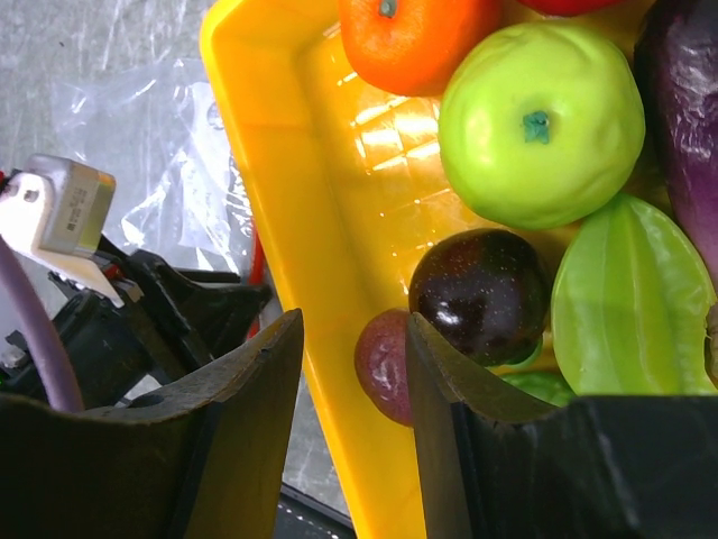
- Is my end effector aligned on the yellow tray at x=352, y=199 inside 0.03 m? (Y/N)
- N
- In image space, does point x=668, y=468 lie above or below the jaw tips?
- below
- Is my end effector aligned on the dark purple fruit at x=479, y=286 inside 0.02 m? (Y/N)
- N
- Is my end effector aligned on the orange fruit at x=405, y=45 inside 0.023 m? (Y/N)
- N
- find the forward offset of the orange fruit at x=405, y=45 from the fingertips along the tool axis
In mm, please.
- 110 mm
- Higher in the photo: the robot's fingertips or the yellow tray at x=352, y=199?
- the yellow tray at x=352, y=199
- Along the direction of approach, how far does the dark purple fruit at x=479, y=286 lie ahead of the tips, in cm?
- 3.2 cm
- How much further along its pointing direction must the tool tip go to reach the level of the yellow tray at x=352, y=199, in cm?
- 13.0 cm
